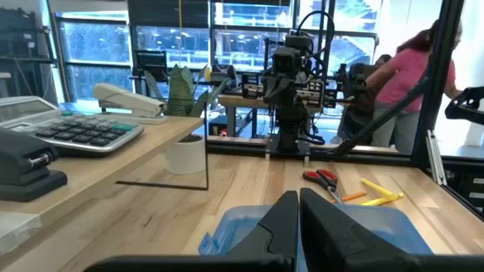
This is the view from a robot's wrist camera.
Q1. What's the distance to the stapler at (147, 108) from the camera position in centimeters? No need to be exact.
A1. Its depth is about 44 centimetres.

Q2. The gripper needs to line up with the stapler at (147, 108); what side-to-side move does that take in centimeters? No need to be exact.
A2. Roughly 21 centimetres to the left.

